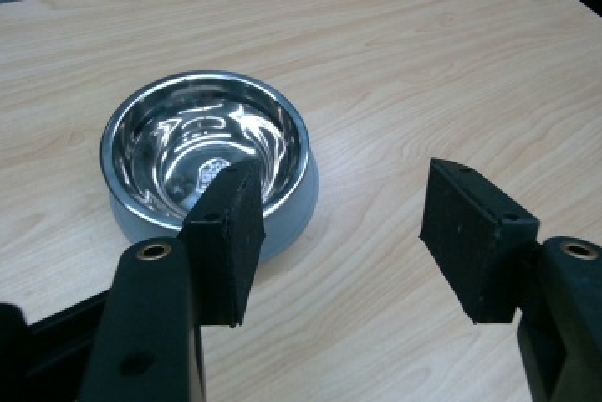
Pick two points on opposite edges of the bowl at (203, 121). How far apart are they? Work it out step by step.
Real span ≈ 15.5 cm
Edges: (101, 145), (316, 176)
Span in the image = √((316 − 101)² + (176 − 145)²) = 217 px
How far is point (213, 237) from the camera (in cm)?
7.8
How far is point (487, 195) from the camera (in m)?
0.09
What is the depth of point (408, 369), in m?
0.24
